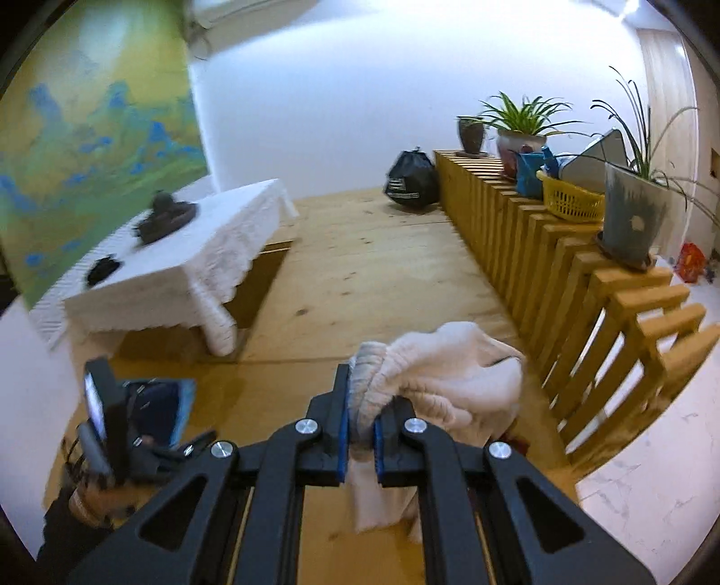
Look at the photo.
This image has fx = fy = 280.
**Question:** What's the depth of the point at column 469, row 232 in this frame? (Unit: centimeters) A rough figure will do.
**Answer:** 92 cm

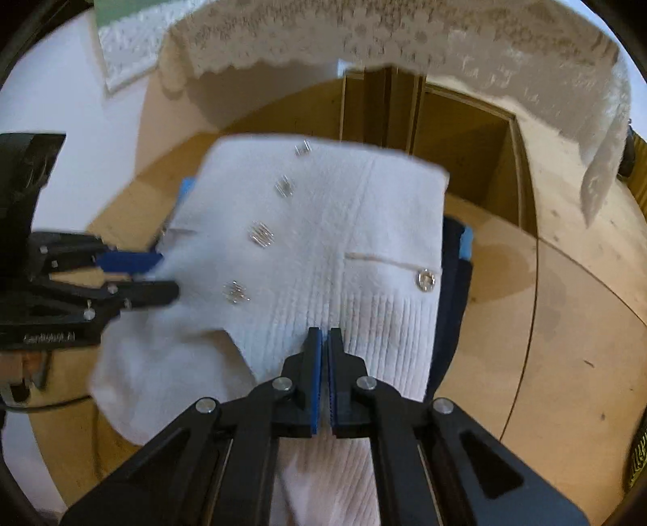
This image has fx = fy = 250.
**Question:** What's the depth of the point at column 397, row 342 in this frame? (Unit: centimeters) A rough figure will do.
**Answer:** 13 cm

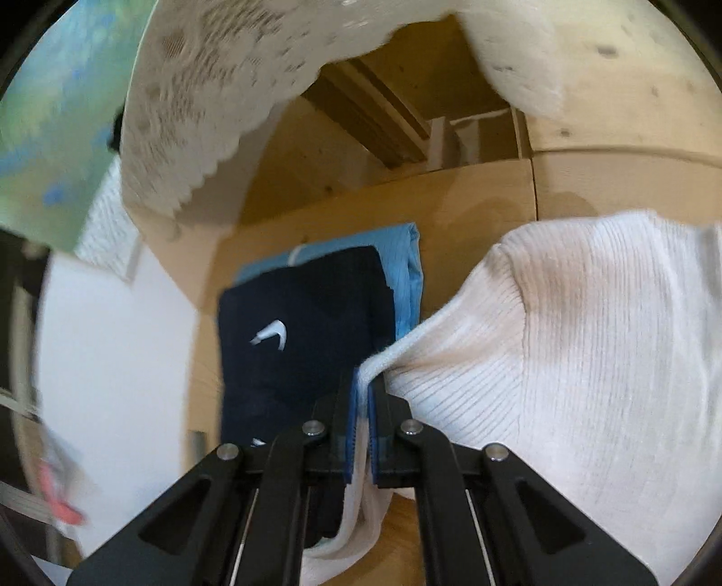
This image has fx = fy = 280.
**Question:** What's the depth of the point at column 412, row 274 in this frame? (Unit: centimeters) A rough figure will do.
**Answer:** 21 cm

